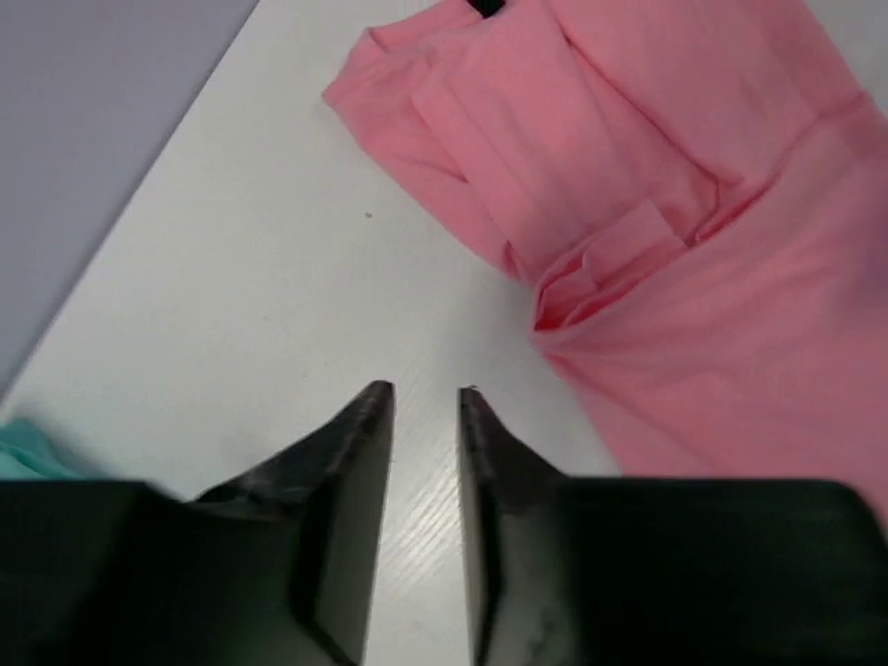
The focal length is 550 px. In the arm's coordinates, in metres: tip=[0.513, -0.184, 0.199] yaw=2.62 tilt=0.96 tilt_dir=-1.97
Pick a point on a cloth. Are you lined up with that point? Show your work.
Cloth: pixel (29, 458)
Going straight down, the gripper lands at: (485, 386)
Gap right in the picture ≈ -0.282 m
Gap up in the picture ≈ -0.049 m
Picture right, in the arm's axes = (cos(yaw), sin(yaw)) = (cos(2.62), sin(2.62)) = (-0.867, 0.498)
Picture up, in the arm's axes = (-sin(yaw), cos(yaw)) = (-0.498, -0.867)
Move = gap right × picture right + gap up × picture up = -0.282 × (-0.867, 0.498) + (-0.049) × (-0.498, -0.867) = (0.269, -0.098) m
New position = tip + move = (0.513, -0.184) + (0.269, -0.098) = (0.782, -0.282) m
Length of the move = √(0.269² + (-0.098)²) = 0.286 m
Lined up (within 0.02 m)? 0.286 ≥ 0.02, so no
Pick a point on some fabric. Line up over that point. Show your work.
Fabric: pixel (670, 165)
Going straight down, the gripper lands at: (485, 386)
Gap right in the picture ≈ 0.106 m
Gap up in the picture ≈ 0.126 m
Picture right, in the arm's axes = (cos(yaw), sin(yaw)) = (cos(2.62), sin(2.62)) = (-0.867, 0.498)
Picture up, in the arm's axes = (-sin(yaw), cos(yaw)) = (-0.498, -0.867)
Move = gap right × picture right + gap up × picture up = 0.106 × (-0.867, 0.498) + 0.126 × (-0.498, -0.867) = (-0.155, -0.056) m
New position = tip + move = (0.513, -0.184) + (-0.155, -0.056) = (0.358, -0.240) m
Length of the move = √((-0.155)² + (-0.056)²) = 0.165 m
Lined up to begin with (within 0.02 m)? 0.165 ≥ 0.02, so no
